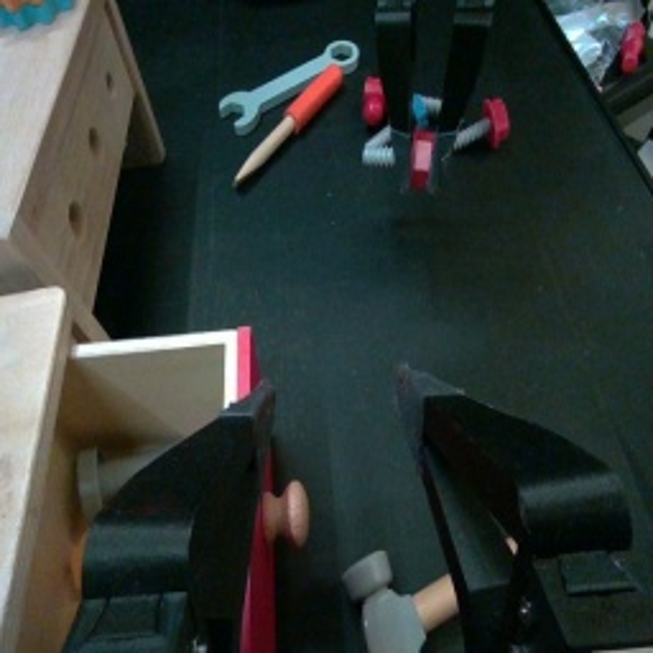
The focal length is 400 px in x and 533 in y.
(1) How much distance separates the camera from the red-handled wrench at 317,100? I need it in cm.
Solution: 42.4cm
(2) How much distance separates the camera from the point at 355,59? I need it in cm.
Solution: 46.3cm
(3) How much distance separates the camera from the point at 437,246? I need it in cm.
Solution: 35.4cm
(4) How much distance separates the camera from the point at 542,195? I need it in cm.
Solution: 37.3cm
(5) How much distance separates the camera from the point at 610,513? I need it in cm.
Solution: 7.1cm
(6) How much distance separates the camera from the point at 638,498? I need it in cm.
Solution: 26.2cm
